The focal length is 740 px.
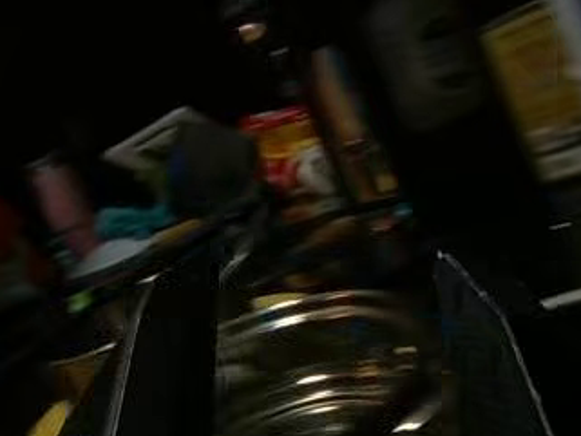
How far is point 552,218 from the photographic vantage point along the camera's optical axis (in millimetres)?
557

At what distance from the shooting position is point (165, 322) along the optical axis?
0.285ft

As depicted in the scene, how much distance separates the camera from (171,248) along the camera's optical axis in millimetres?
878

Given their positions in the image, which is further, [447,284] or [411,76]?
[411,76]

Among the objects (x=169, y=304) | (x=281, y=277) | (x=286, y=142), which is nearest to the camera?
(x=169, y=304)

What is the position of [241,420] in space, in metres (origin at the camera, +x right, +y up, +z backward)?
(-0.024, -0.096, -0.358)

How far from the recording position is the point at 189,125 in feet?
3.43

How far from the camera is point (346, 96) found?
0.63 m

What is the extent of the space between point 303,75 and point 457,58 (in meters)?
0.13

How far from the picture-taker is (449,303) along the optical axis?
0.10m

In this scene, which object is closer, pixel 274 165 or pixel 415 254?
pixel 415 254

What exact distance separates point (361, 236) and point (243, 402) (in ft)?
0.91

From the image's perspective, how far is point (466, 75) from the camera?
0.62 metres

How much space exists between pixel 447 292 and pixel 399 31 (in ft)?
1.72

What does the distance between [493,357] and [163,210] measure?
111.3cm

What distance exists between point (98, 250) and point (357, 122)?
67.3cm

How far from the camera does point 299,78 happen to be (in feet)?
2.05

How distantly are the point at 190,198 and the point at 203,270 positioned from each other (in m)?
0.95

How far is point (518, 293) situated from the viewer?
0.306 ft

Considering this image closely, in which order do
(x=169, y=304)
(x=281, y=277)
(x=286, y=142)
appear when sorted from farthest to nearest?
1. (x=286, y=142)
2. (x=281, y=277)
3. (x=169, y=304)

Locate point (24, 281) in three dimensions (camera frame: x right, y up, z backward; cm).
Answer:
(-43.8, -10.2, -119.7)

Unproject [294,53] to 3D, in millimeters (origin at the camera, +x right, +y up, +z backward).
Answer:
(3, 137, -596)
